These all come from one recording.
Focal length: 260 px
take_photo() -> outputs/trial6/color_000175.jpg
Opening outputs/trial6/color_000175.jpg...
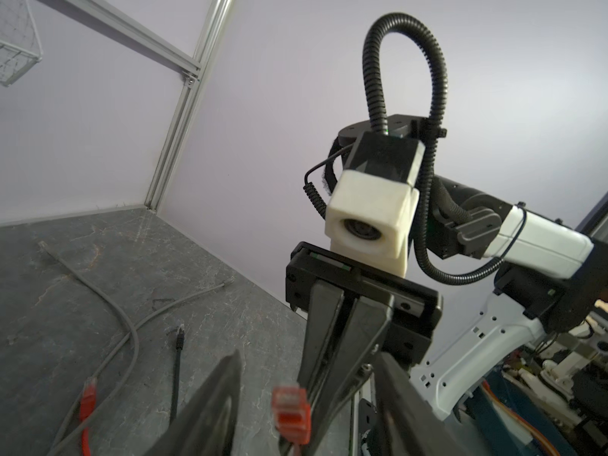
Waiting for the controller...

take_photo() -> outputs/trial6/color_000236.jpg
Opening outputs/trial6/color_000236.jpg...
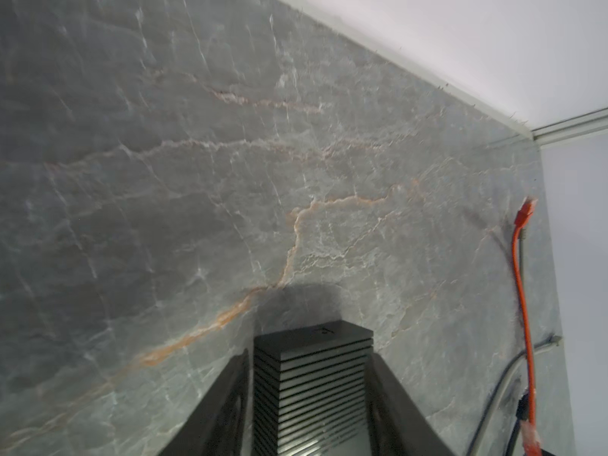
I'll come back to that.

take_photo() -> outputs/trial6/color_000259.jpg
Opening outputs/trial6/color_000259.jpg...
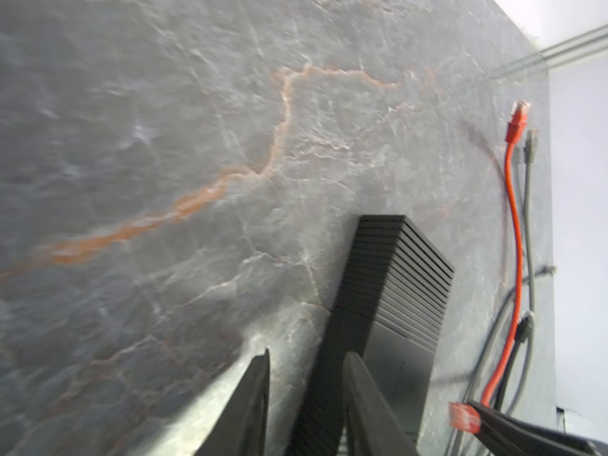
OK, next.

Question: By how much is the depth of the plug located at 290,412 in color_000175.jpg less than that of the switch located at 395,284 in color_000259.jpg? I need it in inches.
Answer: 1.2 inches

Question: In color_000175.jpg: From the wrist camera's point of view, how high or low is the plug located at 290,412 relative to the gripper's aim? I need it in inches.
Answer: down 0.5 inches

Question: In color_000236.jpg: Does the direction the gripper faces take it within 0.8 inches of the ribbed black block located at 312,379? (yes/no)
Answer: no

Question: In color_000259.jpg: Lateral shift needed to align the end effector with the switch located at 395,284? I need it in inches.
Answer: right 1.8 inches

